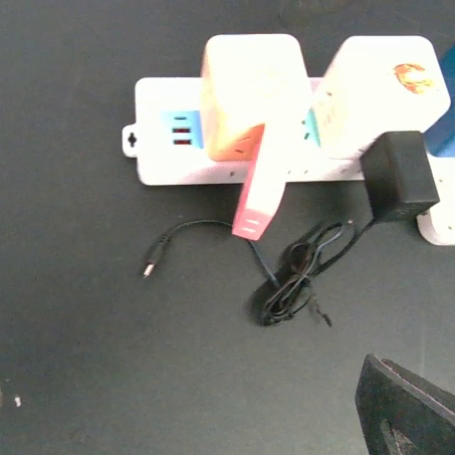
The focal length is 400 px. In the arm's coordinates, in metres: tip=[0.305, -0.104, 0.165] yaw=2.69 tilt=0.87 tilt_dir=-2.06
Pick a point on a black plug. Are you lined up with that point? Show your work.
Black plug: at (395, 165)
Going straight down, the gripper lands at: (167, 404)
Error right in the picture ≈ 0.128 m
Error up in the picture ≈ 0.128 m
Picture right, in the arm's axes = (cos(yaw), sin(yaw)) = (cos(2.69), sin(2.69)) = (-0.900, 0.436)
Picture up, in the arm's axes = (-sin(yaw), cos(yaw)) = (-0.436, -0.900)
Move = error right × picture right + error up × picture up = 0.128 × (-0.900, 0.436) + 0.128 × (-0.436, -0.900) = (-0.171, -0.059) m
New position = tip + move = (0.305, -0.104) + (-0.171, -0.059) = (0.134, -0.163) m
Distance to move = √((-0.171)² + (-0.059)²) = 0.181 m
Lined up (within 0.02 m)? 0.181 ≥ 0.02, so no
